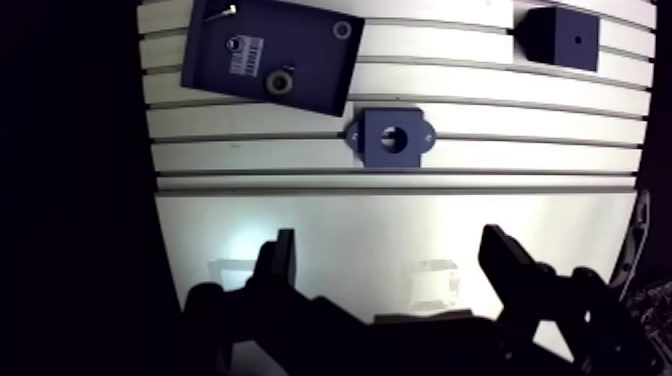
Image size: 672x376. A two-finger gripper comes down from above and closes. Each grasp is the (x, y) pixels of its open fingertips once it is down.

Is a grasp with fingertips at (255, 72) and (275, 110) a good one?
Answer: No

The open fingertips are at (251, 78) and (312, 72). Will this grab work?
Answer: Yes

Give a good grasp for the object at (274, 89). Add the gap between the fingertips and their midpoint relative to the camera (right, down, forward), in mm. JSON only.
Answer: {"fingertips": [[271, 62], [293, 100]], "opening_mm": 55, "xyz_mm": [-49, -139, 468]}

